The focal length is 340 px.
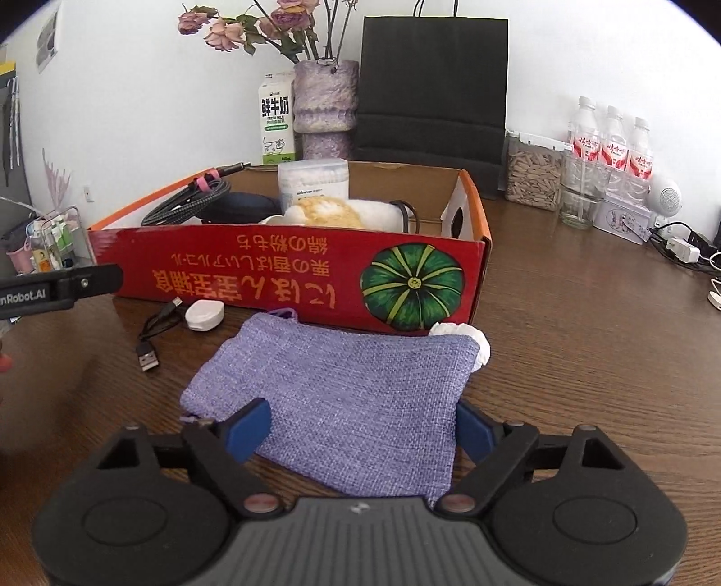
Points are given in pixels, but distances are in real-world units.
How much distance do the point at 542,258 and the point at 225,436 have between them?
355mm

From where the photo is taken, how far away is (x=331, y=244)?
18.5 cm

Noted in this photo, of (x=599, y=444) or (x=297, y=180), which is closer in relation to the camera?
(x=599, y=444)

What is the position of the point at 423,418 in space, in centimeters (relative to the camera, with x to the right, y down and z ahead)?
(2.6, 3.9, 13.6)

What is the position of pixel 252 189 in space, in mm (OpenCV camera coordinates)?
(-149, -186, 413)

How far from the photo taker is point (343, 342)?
178 mm

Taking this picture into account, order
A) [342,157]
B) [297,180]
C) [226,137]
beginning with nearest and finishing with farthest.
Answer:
[297,180]
[342,157]
[226,137]

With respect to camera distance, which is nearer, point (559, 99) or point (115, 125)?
point (559, 99)

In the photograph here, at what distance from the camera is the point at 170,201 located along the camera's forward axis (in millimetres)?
276

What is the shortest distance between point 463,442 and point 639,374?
174mm

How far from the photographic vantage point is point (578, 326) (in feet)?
0.750

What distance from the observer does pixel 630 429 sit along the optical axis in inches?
5.78

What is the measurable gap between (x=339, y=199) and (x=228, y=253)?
0.368 ft

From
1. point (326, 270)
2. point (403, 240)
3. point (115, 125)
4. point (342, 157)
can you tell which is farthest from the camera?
point (115, 125)

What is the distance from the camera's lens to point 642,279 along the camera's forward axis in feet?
1.002

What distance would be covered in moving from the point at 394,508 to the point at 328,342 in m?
0.129

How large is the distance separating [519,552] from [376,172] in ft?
1.286

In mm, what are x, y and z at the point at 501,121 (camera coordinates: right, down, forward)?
(224, -325, 428)

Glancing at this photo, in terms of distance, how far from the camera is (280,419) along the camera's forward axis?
144mm

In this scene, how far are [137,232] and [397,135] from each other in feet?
1.521

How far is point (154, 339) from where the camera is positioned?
21.6 centimetres

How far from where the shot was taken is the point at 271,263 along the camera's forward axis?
0.203 m

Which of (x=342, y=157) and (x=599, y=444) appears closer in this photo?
(x=599, y=444)
